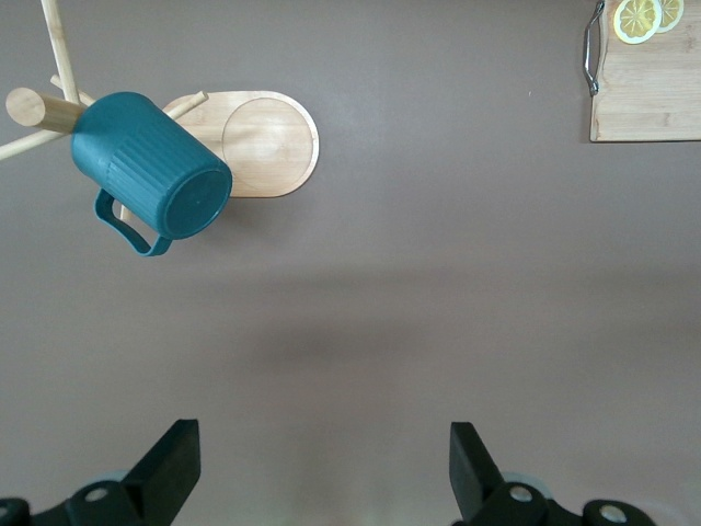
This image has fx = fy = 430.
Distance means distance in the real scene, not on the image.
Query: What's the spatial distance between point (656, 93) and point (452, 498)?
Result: 668 mm.
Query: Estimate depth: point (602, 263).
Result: 622 mm.
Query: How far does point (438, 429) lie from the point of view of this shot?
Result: 665 mm.
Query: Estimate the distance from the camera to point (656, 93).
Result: 561 mm.
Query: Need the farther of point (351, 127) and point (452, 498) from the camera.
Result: Point (452, 498).
